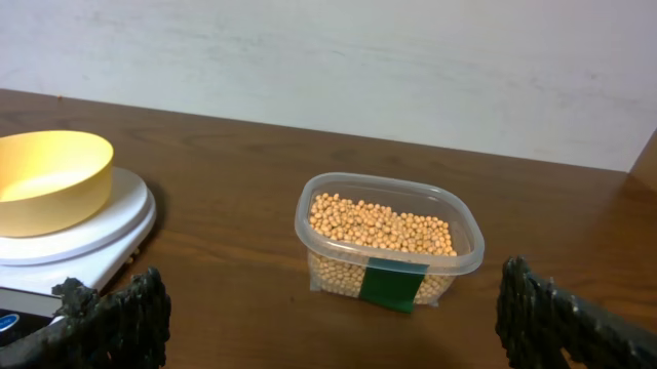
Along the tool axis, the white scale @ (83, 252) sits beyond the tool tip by 15 centimeters.
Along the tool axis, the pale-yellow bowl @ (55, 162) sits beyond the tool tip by 23 centimeters.
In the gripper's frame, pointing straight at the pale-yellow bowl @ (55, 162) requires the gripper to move down.
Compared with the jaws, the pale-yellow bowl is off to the left.
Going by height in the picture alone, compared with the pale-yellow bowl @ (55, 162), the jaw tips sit lower.
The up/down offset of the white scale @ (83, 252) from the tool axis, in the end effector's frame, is 9 centimeters down.
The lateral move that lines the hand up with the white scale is 20 centimeters to the left.
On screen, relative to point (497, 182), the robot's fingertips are lower.
